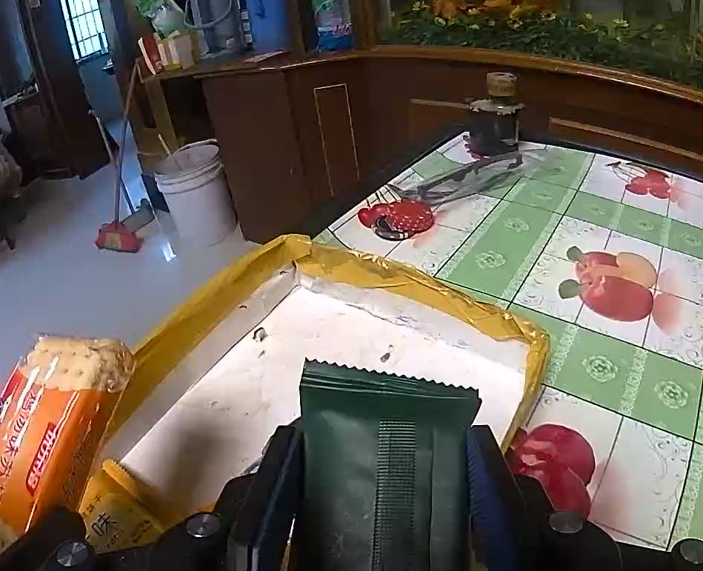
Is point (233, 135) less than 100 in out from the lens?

yes

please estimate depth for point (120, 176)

1996 mm

